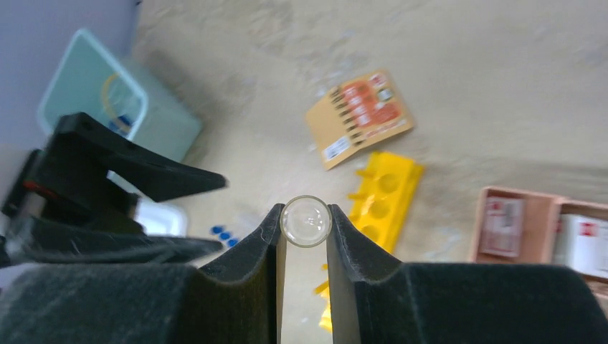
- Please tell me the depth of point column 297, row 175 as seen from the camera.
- 519mm.
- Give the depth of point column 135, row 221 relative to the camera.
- 258mm.
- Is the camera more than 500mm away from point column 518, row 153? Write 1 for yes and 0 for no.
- 0
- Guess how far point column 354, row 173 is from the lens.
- 476mm.
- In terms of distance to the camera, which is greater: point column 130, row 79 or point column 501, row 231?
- Point column 130, row 79.
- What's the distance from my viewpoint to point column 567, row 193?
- 360mm.
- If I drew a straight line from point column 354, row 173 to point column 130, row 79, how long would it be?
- 392mm.
